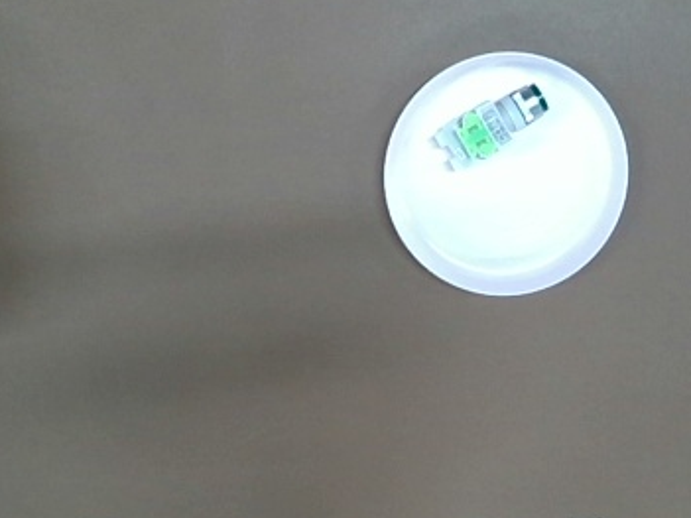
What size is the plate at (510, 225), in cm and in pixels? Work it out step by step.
True size ≈ 18.3 cm
Opposite edges: (384, 173), (627, 173)
Apparent size = 627 - 384 = 243 px
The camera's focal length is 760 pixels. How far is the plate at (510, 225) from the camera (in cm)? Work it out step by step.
Distance = focal length × true size / apparent size = 760 × 18.3 / 243 = 57.2 cm
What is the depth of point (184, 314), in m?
0.621
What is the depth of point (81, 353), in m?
0.630
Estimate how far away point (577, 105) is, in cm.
57.4
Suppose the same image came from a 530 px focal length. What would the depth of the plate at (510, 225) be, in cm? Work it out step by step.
Distance = focal length × true size / apparent size = 530 × 18.3 / 243 = 39.9 cm
